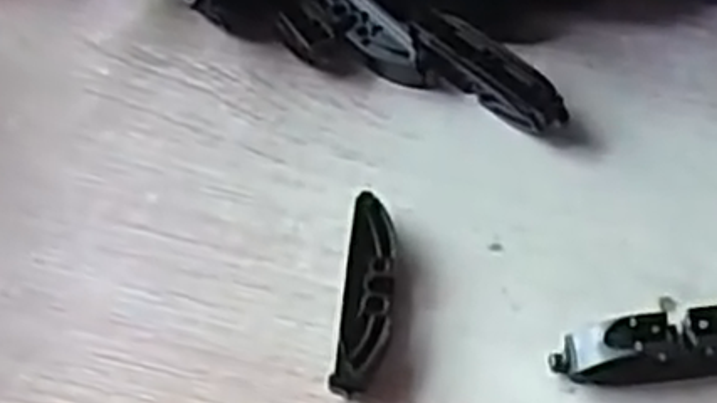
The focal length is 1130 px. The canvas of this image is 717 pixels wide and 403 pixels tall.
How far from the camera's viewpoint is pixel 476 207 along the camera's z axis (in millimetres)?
433

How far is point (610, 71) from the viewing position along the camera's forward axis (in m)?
0.464

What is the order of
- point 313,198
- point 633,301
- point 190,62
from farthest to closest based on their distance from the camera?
1. point 190,62
2. point 313,198
3. point 633,301

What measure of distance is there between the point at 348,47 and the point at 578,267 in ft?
0.446

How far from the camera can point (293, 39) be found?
0.475 metres

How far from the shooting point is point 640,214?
0.421 metres

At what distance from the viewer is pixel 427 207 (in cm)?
43.5

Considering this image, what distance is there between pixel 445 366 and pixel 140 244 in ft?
0.424

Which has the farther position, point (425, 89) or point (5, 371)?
point (425, 89)

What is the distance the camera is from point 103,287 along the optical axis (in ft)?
1.406

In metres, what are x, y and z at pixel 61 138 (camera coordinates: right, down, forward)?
(-0.123, -0.026, 0.478)

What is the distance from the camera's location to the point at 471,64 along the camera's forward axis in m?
0.456

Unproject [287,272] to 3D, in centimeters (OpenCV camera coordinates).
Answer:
(-2.6, 2.7, 42.5)

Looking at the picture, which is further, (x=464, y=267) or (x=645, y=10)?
(x=645, y=10)

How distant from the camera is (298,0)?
0.484m

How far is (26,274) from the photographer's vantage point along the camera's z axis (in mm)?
437

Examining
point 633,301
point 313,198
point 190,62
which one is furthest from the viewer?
point 190,62

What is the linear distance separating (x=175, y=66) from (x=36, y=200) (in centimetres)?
8.3

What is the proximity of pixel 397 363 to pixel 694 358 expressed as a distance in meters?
0.102

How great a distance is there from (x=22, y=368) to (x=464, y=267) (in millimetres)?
164

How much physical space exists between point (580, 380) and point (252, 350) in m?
0.116

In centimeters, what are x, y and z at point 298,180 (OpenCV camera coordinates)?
(-2.4, -0.8, 45.0)

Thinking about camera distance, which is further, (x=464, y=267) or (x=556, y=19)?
(x=556, y=19)
